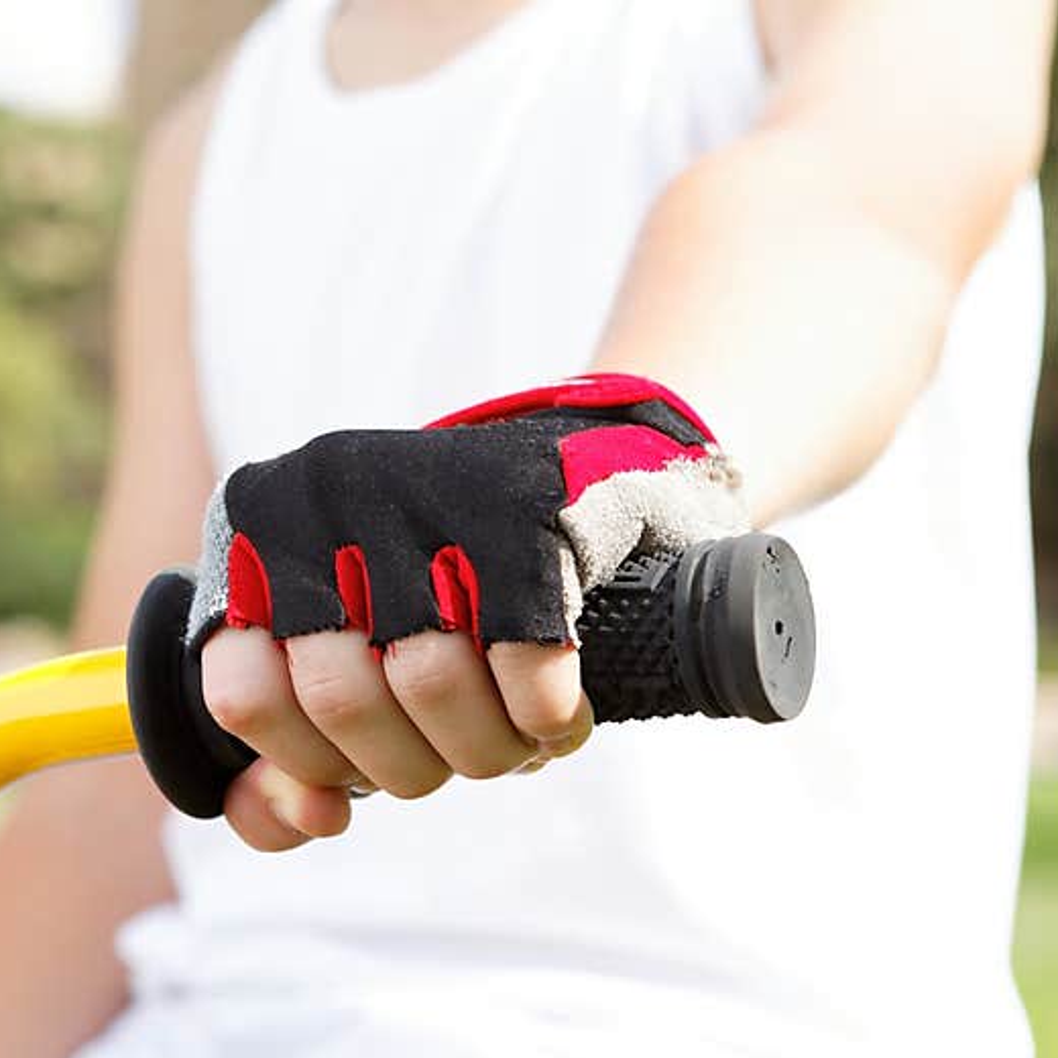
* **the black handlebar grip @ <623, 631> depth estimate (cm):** 60
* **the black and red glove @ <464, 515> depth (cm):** 59
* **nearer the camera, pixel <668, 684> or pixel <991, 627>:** pixel <668, 684>
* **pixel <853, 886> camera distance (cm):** 84
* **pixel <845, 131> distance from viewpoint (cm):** 77
